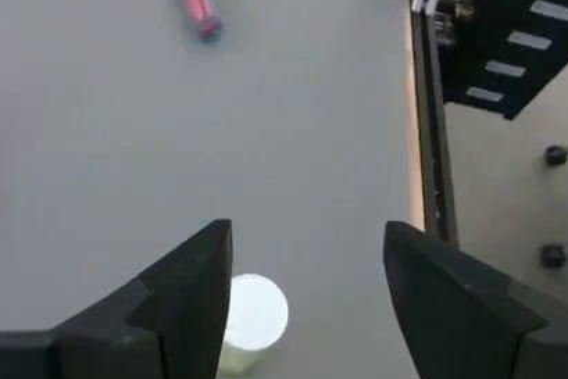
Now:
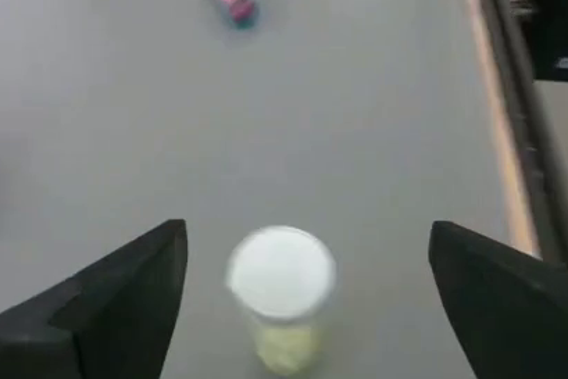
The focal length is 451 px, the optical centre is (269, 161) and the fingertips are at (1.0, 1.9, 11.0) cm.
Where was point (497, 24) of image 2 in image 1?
[423, 60]
